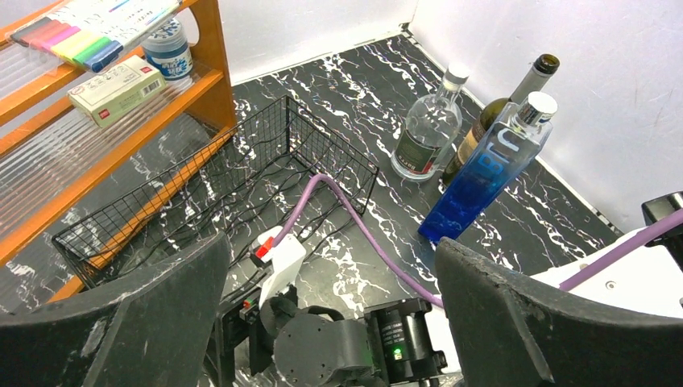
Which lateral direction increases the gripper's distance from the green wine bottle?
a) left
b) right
a)

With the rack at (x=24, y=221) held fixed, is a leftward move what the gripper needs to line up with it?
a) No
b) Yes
b)

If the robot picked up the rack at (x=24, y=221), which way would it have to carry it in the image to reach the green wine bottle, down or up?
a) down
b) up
b)

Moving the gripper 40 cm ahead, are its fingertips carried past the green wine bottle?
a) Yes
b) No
a)

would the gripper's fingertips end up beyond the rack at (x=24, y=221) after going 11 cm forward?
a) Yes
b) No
b)

